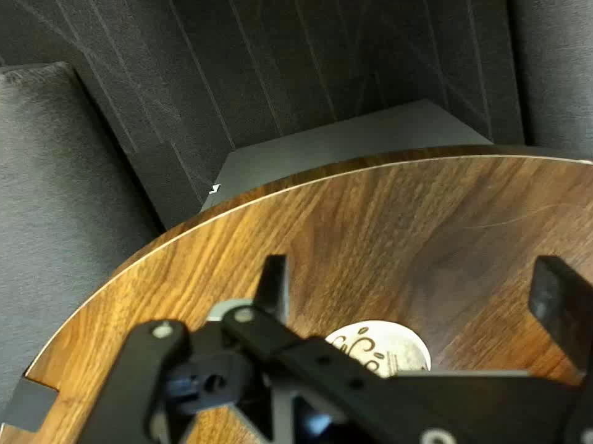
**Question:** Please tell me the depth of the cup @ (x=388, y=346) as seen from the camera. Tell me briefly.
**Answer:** From the lens, the cup @ (x=388, y=346) is about 0.294 metres away.

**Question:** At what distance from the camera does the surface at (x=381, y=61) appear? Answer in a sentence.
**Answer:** The picture puts the surface at (x=381, y=61) at a depth of 1.185 metres.

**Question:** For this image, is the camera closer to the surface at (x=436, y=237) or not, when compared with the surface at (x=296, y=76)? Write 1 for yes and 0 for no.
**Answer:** 1

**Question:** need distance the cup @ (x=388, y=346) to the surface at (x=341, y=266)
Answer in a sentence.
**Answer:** distance from the cup @ (x=388, y=346) to the surface at (x=341, y=266) is roughly 0.062 metres

